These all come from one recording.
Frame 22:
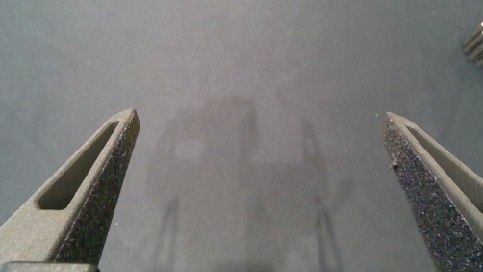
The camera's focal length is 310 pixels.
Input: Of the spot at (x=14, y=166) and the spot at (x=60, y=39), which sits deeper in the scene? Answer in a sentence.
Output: The spot at (x=60, y=39) is deeper.
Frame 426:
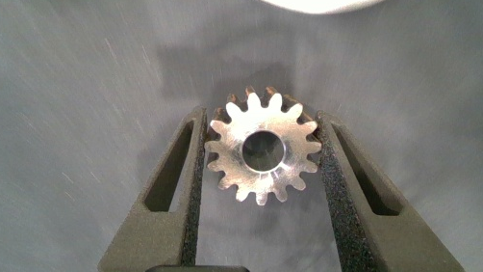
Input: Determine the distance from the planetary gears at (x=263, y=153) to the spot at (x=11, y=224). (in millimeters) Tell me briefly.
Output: Estimated: 126 mm.
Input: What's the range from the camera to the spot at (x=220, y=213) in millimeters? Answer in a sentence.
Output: The spot at (x=220, y=213) sits about 158 mm away.
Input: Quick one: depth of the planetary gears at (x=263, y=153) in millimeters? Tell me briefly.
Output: Estimated at 128 mm.
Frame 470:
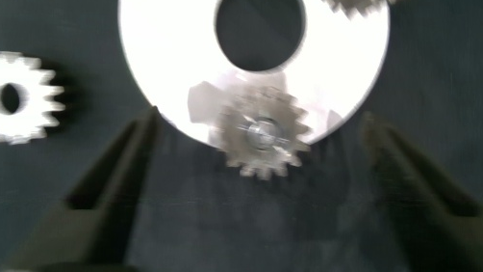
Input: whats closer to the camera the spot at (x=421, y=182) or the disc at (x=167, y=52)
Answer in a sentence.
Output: It's the spot at (x=421, y=182).
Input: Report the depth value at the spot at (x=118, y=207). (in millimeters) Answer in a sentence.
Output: It's 84 mm away.
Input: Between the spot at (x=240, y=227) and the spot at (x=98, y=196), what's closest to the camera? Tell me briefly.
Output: The spot at (x=98, y=196), it seems.
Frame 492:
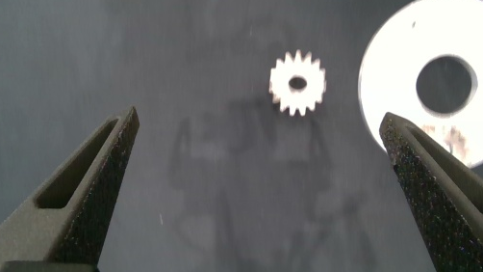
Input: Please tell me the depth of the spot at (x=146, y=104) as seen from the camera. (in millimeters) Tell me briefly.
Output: Approximately 256 mm.
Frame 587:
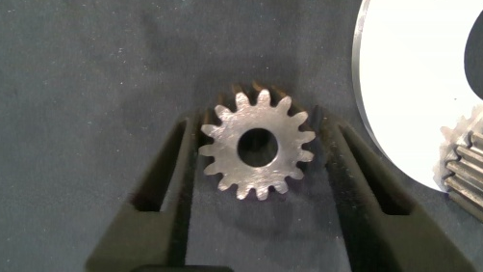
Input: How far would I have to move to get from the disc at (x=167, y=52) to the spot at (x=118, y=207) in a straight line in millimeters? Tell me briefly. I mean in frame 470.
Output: Somewhere around 99 mm.
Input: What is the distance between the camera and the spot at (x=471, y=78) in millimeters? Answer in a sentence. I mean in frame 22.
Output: It's 273 mm away.
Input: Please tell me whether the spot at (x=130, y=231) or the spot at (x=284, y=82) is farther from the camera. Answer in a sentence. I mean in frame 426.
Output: The spot at (x=284, y=82) is the more distant one.
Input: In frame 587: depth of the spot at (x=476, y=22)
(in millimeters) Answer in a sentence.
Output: It's roughly 131 mm from the lens.
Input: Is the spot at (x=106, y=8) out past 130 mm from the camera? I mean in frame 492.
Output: Yes
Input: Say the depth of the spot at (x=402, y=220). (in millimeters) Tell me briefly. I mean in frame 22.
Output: About 230 mm from the camera.
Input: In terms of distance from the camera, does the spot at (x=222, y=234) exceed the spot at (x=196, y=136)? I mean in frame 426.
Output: Yes
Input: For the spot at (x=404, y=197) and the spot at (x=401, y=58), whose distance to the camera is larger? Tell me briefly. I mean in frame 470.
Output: Looks like the spot at (x=401, y=58).
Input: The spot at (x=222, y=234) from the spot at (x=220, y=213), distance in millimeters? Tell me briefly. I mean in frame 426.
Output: About 12 mm apart.
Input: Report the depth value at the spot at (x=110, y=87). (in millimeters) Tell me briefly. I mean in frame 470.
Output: 165 mm.
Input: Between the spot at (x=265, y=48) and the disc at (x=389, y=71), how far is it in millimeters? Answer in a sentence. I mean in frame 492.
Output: My estimate is 102 mm.
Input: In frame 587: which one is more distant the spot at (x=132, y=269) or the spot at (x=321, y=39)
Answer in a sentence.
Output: The spot at (x=321, y=39) sits farther back.
